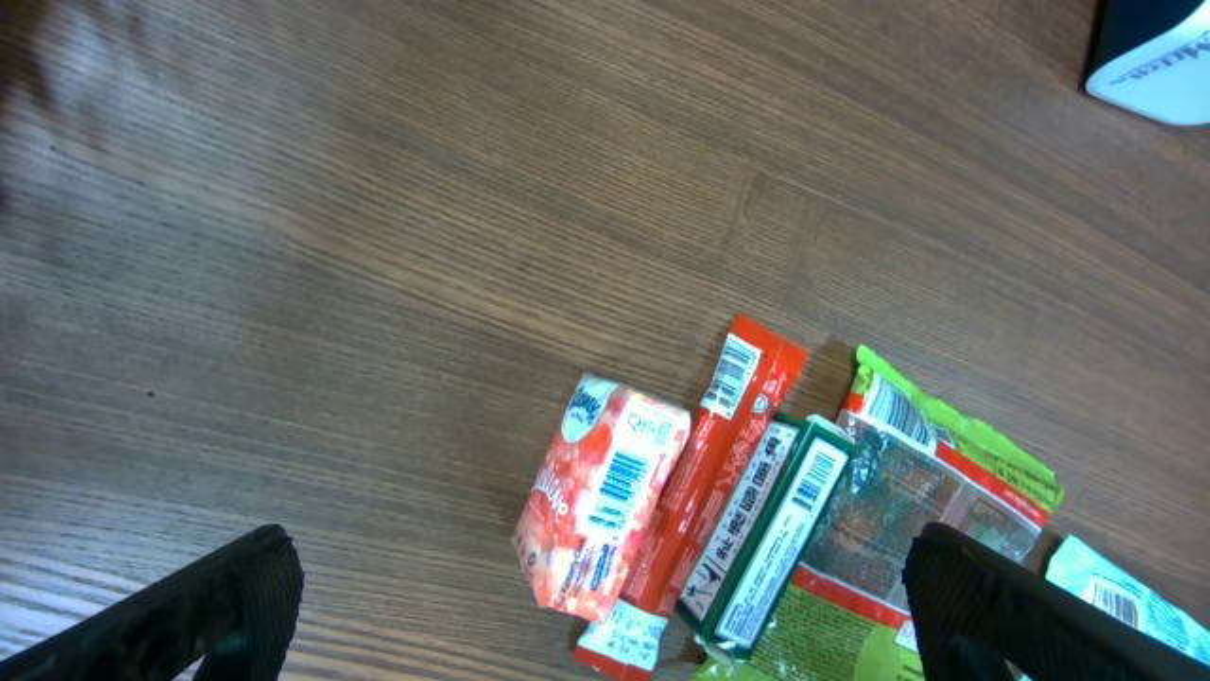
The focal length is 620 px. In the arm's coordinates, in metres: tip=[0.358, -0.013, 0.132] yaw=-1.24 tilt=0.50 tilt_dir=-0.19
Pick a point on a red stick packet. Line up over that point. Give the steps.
Red stick packet: at (762, 360)
Spot straight below the gripper: (503, 418)
Gap right in the picture ~ 0.105 m
Gap up in the picture ~ 0.022 m
Picture right, in the arm's axes = (cos(yaw), sin(yaw)) = (cos(-1.24), sin(-1.24)) = (0.325, -0.946)
Picture up, in the arm's axes = (-sin(yaw), cos(yaw)) = (0.946, 0.325)
Move = gap right * picture right + gap up * picture up = 0.105 * (0.325, -0.946) + 0.022 * (0.946, 0.325) = (0.055, -0.092) m
Target = tip + move = (0.358, -0.013) + (0.055, -0.092) = (0.413, -0.105) m
Length of the move = sqrt(0.055**2 + (-0.092)**2) = 0.107 m
Lined up already (within 0.02 m)? 0.107 >= 0.02, so no
